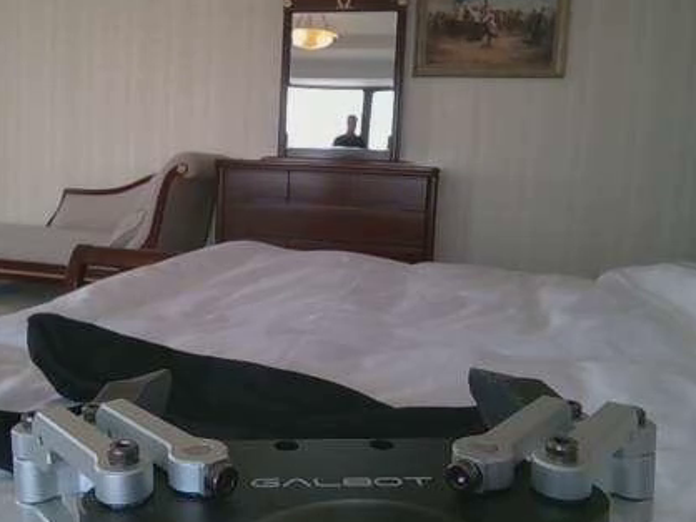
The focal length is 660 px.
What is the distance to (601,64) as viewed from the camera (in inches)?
140.08

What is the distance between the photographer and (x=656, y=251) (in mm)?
3645

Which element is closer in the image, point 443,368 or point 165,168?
point 443,368

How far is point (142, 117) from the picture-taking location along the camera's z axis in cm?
396.6

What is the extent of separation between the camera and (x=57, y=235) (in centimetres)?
376.2

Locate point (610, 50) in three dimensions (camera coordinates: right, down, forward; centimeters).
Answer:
(137.3, -111.3, 354.4)

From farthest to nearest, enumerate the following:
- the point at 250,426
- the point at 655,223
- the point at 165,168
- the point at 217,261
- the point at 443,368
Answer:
the point at 655,223
the point at 165,168
the point at 217,261
the point at 443,368
the point at 250,426

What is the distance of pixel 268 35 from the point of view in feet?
12.424

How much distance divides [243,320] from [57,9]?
374.1 centimetres

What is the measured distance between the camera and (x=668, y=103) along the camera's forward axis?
353.9cm

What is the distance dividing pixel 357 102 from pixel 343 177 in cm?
62.1

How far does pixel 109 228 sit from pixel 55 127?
798 millimetres

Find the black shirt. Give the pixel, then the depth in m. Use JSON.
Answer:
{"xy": [200, 383], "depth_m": 0.634}

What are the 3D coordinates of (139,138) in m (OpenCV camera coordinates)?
(-1.310, -0.767, 3.986)

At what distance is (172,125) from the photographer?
12.942ft

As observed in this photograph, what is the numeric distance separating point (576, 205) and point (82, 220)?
290.8cm

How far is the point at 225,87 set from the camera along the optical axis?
386.4cm

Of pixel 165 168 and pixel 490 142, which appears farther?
pixel 490 142
